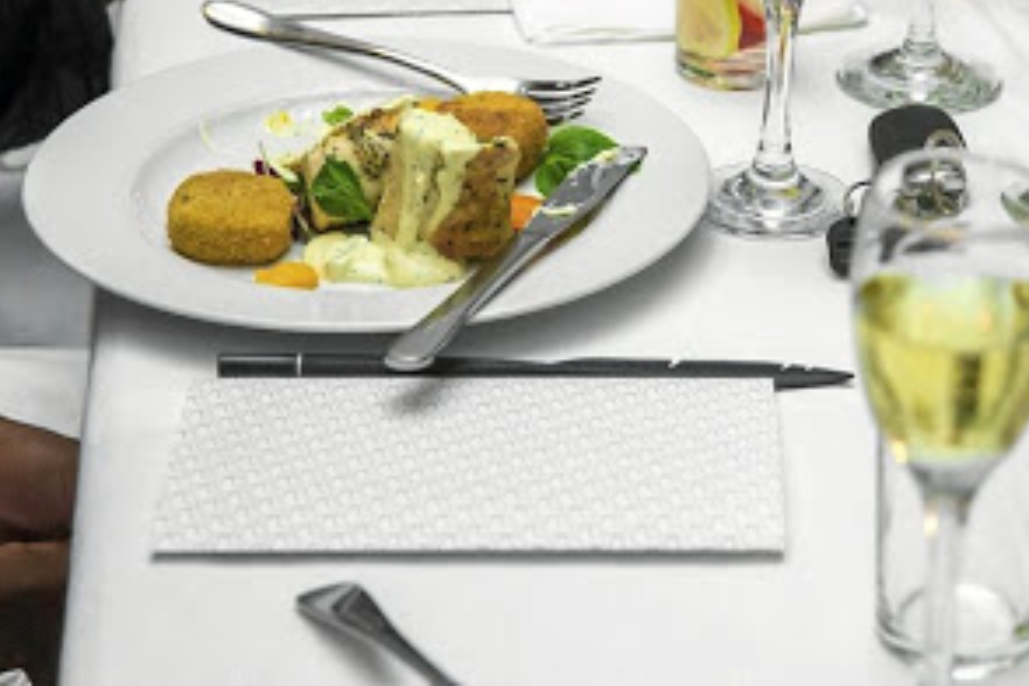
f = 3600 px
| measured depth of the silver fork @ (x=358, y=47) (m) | 1.57 |
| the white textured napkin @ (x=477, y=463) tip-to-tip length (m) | 0.21 |
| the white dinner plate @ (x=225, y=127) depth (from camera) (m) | 1.50 |
